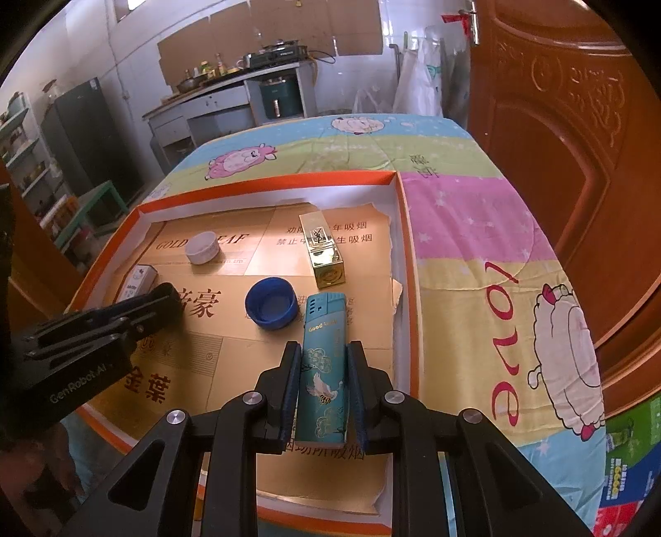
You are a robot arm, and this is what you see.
### How far do you reckon the blue plastic screw cap located at (271, 302) is from the spot at (538, 215)?
Options: 62 cm | 108 cm
62 cm

### In three-dimensional space, how far apart are the shiny gold rectangular box located at (324, 256) and the pastel sheep-print cloth located at (496, 231)?
Options: 7 cm | 15 cm
15 cm

### Depth estimate for the pastel sheep-print cloth located at (496, 231), please.
Options: 18 cm | 28 cm | 45 cm | 71 cm
18 cm

### Estimate depth: the blue plastic screw cap located at (271, 302).
Options: 15 cm | 23 cm
15 cm

### Depth reading at the shiny gold rectangular box located at (324, 256)?
Options: 15 cm | 6 cm | 3 cm | 9 cm
15 cm

